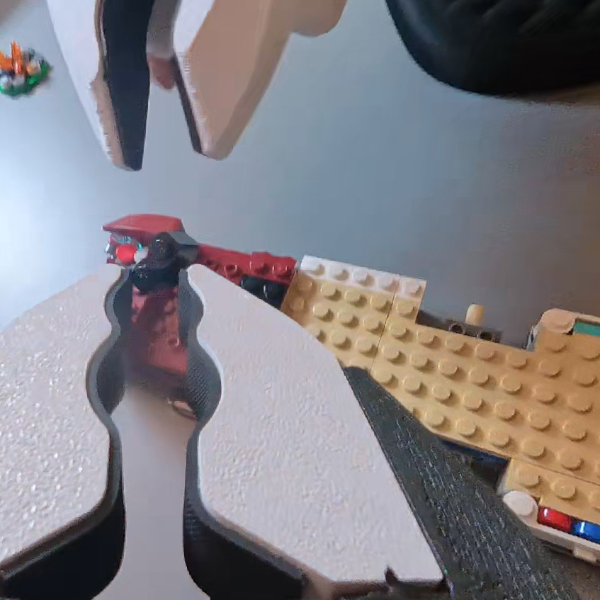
Tell me the distance from the viewpoint to the spot at [187, 159]. Use meters. Return JSON. Answer: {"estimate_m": 0.260}
Say the depth of the spot at [205, 296]. Use meters. Return JSON. Answer: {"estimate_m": 0.112}
Let me know the depth of the spot at [446, 399]. Use meters. Return JSON. Answer: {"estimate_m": 0.180}
Which object, the spot at [114, 183] or the spot at [397, 574], has more distance to the camera? Return JSON. Answer: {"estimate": "spot at [114, 183]"}
Estimate the camera's range to the spot at [88, 68]. Use meters. Return JSON. Answer: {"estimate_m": 0.122}
